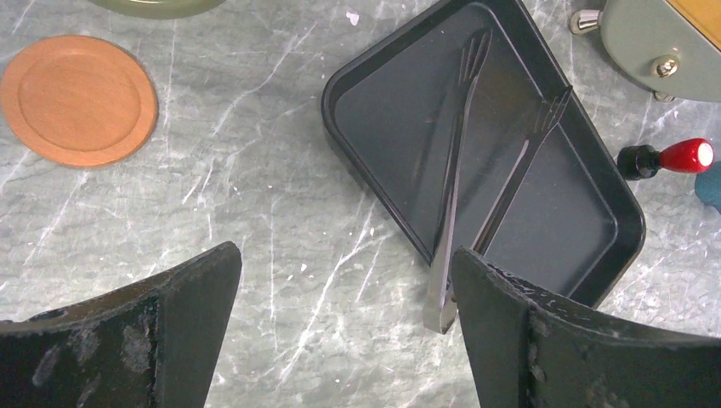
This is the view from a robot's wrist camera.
Operator: What distance is the orange saucer located at 78,99 from the camera at (inches)? Return JSON.
Robot: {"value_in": 9.9}
Operator: Is the black tray located at 571,229 at a distance of less than 26 inches from the tips of the gripper fingers? Return JSON.
Robot: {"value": true}
Operator: Which way, and how far, should the hand shift sideways to be centered on the orange saucer located at 78,99 (inches)? Return JSON. Count right as positive.
Robot: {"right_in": -7.4}
